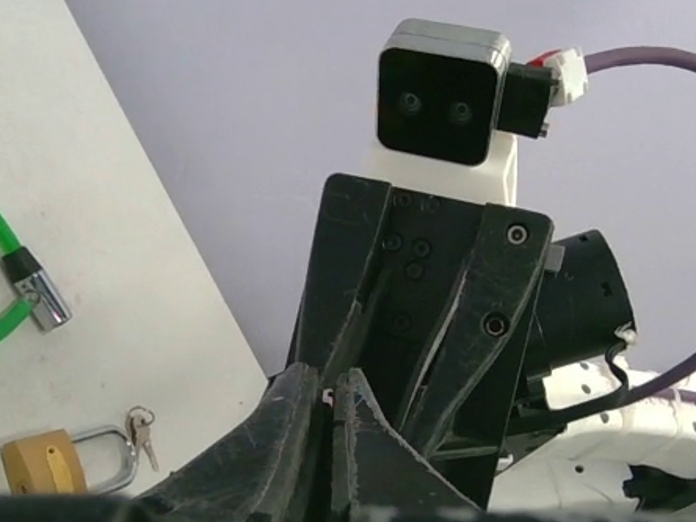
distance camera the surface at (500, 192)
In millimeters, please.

Looks like 247 millimeters.

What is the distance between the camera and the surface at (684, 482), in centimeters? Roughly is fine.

Maybe 47 centimeters.

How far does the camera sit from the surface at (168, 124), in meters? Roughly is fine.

0.77 meters.

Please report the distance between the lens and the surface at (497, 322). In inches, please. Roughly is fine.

Depth: 8 inches.

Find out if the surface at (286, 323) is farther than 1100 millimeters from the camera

nope

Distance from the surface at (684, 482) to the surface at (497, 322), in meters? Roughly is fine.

Looks like 0.36 meters.

